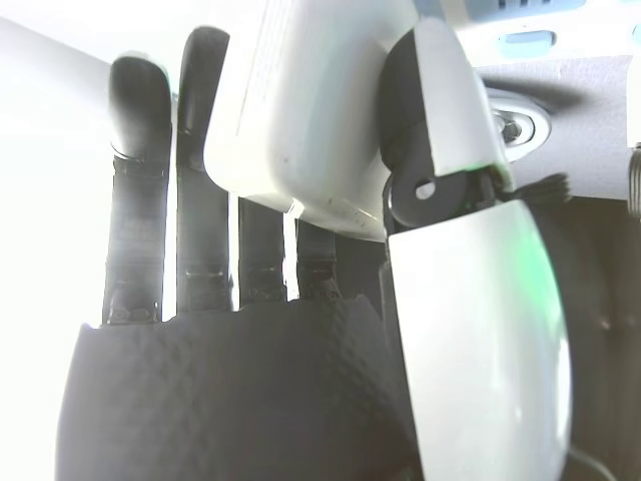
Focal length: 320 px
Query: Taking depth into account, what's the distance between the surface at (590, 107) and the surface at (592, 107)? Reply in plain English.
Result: The segment joining the surface at (590, 107) and the surface at (592, 107) has a length of 0.1 centimetres.
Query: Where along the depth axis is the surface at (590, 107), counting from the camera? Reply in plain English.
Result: The camera sees the surface at (590, 107) at a depth of 19.9 centimetres.
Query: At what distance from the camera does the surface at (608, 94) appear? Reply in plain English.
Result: The camera sees the surface at (608, 94) at a depth of 18.1 centimetres.
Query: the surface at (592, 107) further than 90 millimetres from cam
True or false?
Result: True
